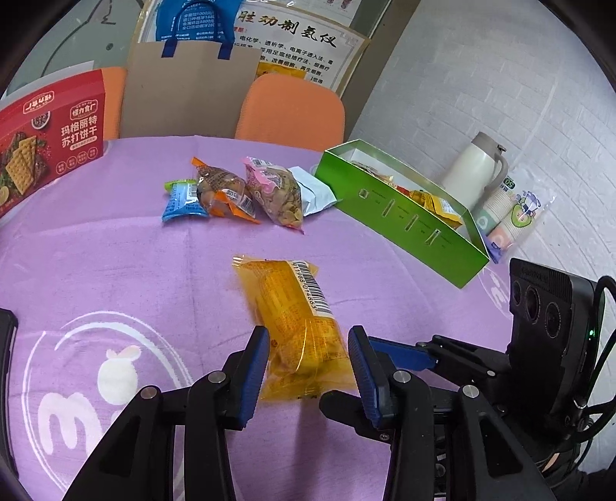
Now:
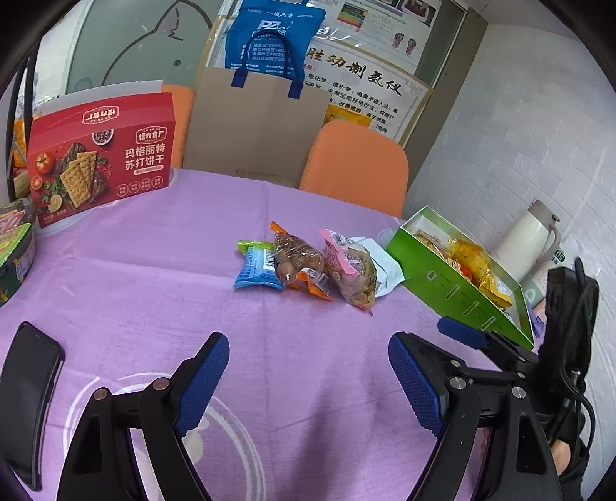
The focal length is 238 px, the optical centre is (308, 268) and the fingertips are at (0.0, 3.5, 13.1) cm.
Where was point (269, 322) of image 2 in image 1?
[195, 247]
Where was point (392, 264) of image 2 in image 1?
[322, 187]
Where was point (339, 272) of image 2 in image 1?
[259, 189]
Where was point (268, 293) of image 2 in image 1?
[195, 222]
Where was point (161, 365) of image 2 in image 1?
[98, 304]
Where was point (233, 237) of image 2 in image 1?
[162, 181]
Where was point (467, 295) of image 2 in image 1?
[405, 209]
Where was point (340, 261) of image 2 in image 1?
[258, 179]
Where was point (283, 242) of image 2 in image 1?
[204, 173]
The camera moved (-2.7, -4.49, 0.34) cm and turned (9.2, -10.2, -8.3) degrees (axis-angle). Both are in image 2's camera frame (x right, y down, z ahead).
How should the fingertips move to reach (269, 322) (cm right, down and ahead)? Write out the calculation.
Same point in image 1: (195, 247)
Lens distortion: too large to triangulate
Depth ~ 20.5 cm
Right of the camera ~ -3.5 cm
Down from the camera ~ 4.8 cm
From the fingertips = (right, down, depth) - fingertips = (-3.5, 4.8, 20.5) - (0.0, 3.5, 13.1) = (-3.5, 1.3, 7.4) cm
Between the fingers? no
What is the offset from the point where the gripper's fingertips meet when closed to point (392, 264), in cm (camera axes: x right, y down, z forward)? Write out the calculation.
Same point in image 1: (322, 187)
Lens distortion: too large to triangulate
Depth ~ 29.5 cm
Right of the camera ~ 10.9 cm
Down from the camera ~ -0.6 cm
From the fingertips = (right, down, depth) - fingertips = (10.9, -0.6, 29.5) - (0.0, 3.5, 13.1) = (10.9, -4.1, 16.4) cm
Between the fingers? no
